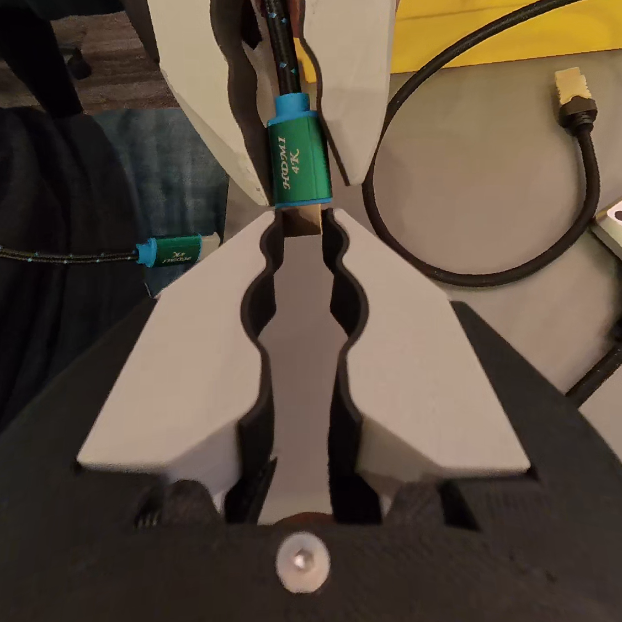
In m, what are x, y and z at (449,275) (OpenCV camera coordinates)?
(0.080, -0.023, 0.259)

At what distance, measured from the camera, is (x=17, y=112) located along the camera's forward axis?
32.5 cm

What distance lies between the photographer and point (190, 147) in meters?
0.353

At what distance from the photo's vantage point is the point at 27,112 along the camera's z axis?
12.91 inches

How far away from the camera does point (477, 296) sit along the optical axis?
26.3 cm

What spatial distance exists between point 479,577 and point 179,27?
14.7cm

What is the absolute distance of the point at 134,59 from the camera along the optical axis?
1.421 m

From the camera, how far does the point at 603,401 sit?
23.6 centimetres

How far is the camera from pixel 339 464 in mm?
234

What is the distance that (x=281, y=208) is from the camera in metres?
0.134

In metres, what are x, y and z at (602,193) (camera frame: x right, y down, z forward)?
(0.186, -0.078, 0.281)

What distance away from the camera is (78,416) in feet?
0.234

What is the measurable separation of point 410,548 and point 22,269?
26.5cm

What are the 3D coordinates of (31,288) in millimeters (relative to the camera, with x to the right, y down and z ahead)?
(-161, -15, 251)
